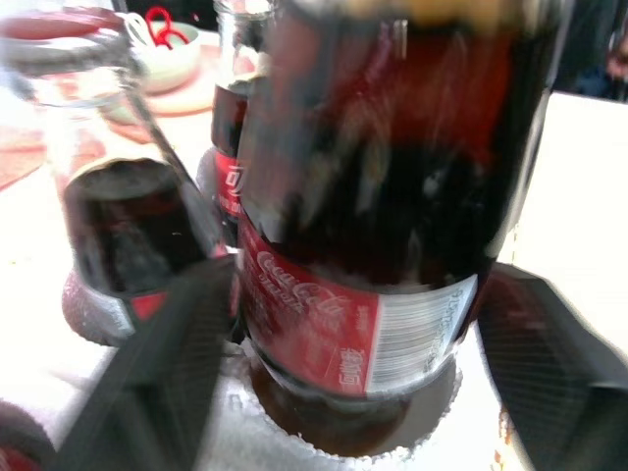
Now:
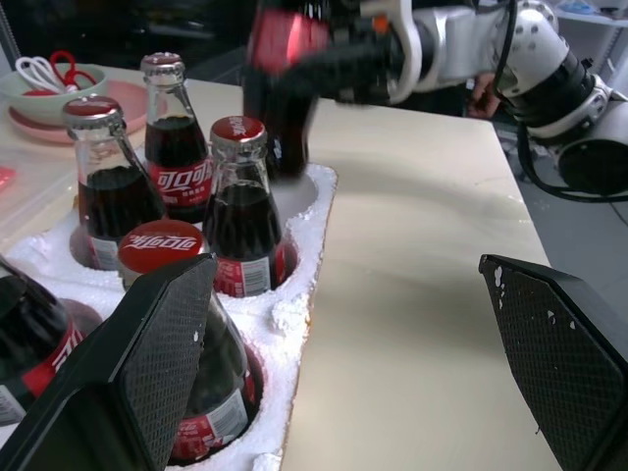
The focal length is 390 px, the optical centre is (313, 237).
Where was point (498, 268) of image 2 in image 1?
on the gripper
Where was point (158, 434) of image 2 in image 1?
on the gripper
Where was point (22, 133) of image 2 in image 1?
hidden
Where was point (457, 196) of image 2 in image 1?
out of view
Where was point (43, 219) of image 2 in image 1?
hidden
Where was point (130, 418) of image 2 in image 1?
on the gripper
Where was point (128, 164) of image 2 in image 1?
[150, 155]
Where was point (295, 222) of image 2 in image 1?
hidden
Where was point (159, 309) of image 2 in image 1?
on the gripper
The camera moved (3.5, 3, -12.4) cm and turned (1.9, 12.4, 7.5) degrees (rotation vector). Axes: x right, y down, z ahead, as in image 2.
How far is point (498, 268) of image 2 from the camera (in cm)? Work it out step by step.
Match in image 1: it moves with the camera, so can't triangulate
Depth ≈ 9.2 cm
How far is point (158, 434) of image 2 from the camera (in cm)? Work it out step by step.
Match in image 1: it moves with the camera, so can't triangulate
Depth ≈ 6.6 cm
